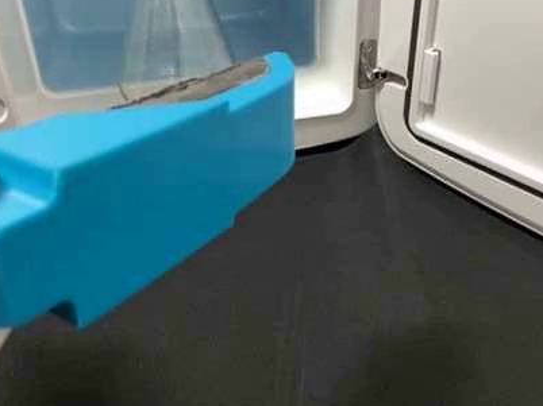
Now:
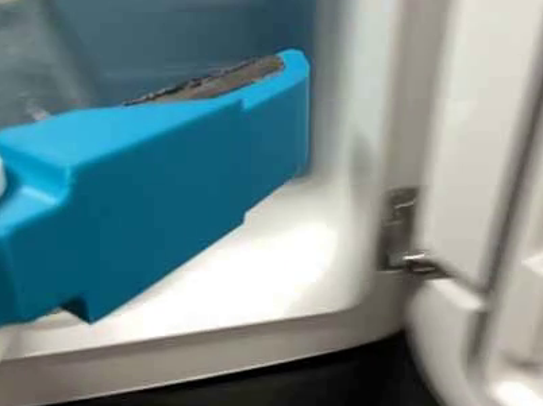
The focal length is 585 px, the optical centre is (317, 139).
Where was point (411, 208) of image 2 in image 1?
[371, 51]
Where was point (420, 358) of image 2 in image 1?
[383, 128]
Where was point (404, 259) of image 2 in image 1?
[372, 74]
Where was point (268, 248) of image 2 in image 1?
[302, 88]
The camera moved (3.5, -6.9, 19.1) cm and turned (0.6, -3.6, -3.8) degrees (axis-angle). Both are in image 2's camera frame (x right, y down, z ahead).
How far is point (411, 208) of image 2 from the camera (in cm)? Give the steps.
Match in image 1: (371, 51)
Lens distortion: small
Corrected for the turn = (371, 51) rotated by (-0.6, 3.6, 3.8) degrees = (414, 62)
Shift in y = 62 − 208 = -146 px
Pixels from centre = 62 − 139 = -77 px
Depth = (focal length × move down − pixels from centre × move ahead) ÷ shift = (585 × (-6.9) − (-77) × 19.1) ÷ (-146) = (-4036.5 − (-1470.7)) ÷ (-146) = -2565.8 ÷ (-146) = 17.6 cm
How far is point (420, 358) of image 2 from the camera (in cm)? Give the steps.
Match in image 1: (383, 128)
Lens distortion: small
Corrected for the turn = (383, 128) rotated by (-0.6, 3.6, 3.8) degrees = (421, 140)
Shift in y = 140 − 358 = -218 px
Pixels from centre = 140 − 139 = 1 px
Depth = (focal length × move down − pixels from centre × move ahead) ÷ shift = (585 × (-6.9) − 1 × 19.1) ÷ (-218) = (-4036.5 − 19.1) ÷ (-218) = -4055.6 ÷ (-218) = 18.6 cm
